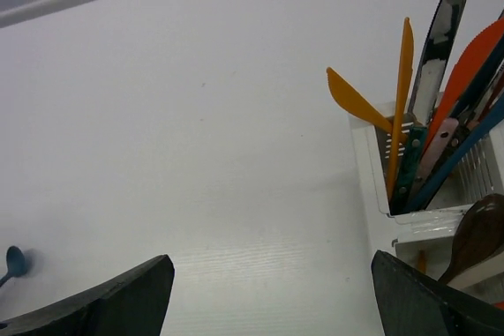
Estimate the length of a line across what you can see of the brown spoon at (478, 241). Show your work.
Actual size ≈ 3.1 cm
Opposite edges: (455, 233), (502, 249)
Size in the image = √((502 − 455)² + (249 − 233)²) = 50 px
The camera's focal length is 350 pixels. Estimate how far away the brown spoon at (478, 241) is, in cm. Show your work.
Depth = focal length × actual size / size in the image = 350 × 3.1 / 50 = 21.7 cm
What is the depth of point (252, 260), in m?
0.39
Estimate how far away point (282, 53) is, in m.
0.43
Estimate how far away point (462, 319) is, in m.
0.08
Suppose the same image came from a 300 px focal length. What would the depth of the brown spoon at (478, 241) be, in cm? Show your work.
Depth = focal length × actual size / size in the image = 300 × 3.1 / 50 = 18.6 cm
